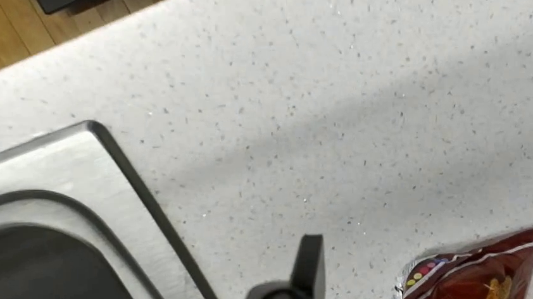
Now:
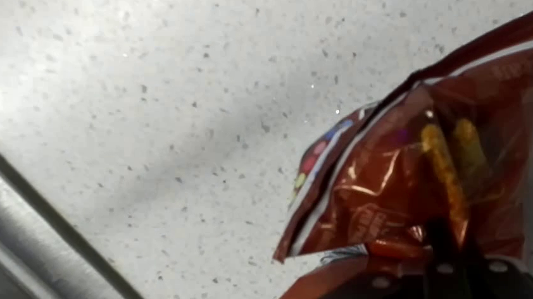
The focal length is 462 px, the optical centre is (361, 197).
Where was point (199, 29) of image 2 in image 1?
[349, 208]
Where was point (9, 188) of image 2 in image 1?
[195, 285]
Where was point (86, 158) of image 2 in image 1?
[253, 271]
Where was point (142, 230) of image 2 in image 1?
out of view
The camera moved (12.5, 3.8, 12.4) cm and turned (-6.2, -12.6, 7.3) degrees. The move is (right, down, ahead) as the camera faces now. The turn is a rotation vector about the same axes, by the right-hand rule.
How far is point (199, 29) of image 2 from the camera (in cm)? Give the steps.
Same point in image 1: (349, 208)
Lens distortion: small
Corrected for the turn = (349, 208) rotated by (6.2, 12.6, -7.3) degrees = (450, 152)
Disparity in x = 450 − 199 = 251 px
Pixels from centre = 450 − 361 = 89 px
Depth = (focal length × move right − pixels from centre × move ahead) / disparity = (462 × 12.5 − 89 × 12.4) / 251 = (5775 − 1103.6) / 251 = 4671.4 / 251 = 18.6 cm
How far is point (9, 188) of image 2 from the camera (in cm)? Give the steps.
Same point in image 1: (195, 285)
Lens distortion: small
Corrected for the turn = (195, 285) rotated by (6.2, 12.6, -7.3) degrees = (313, 244)
Disparity in x = 313 − 9 = 304 px
Pixels from centre = 313 − 361 = -48 px
Depth = (focal length × move right − pixels from centre × move ahead) / disparity = (462 × 12.5 − (-48) × 12.4) / 304 = (5775 − (-595.2)) / 304 = 6370.2 / 304 = 21.0 cm
